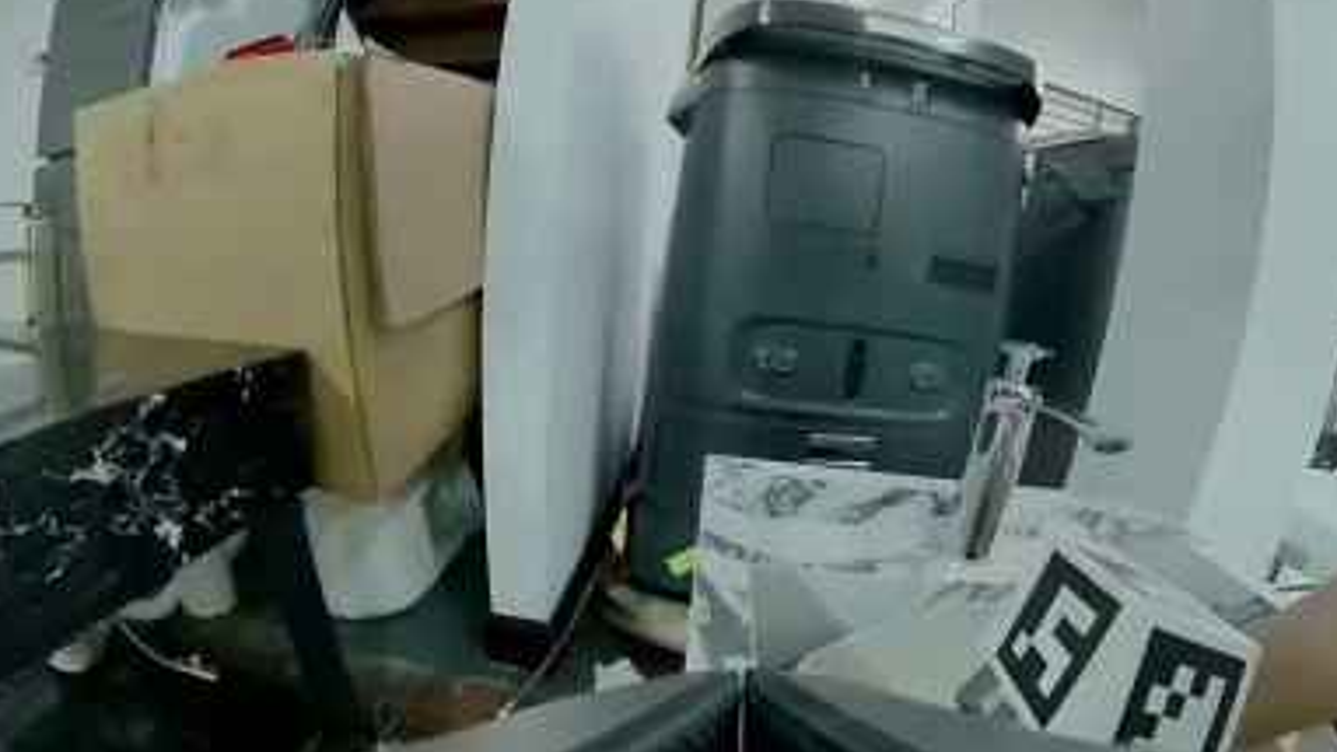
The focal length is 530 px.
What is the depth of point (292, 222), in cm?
40.4
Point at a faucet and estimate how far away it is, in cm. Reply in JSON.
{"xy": [1006, 449], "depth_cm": 39.3}
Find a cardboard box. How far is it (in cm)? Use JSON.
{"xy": [267, 246], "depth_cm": 41.2}
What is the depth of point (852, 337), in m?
0.766
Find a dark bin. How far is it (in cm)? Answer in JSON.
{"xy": [848, 285], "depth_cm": 74.6}
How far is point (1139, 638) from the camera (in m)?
0.143
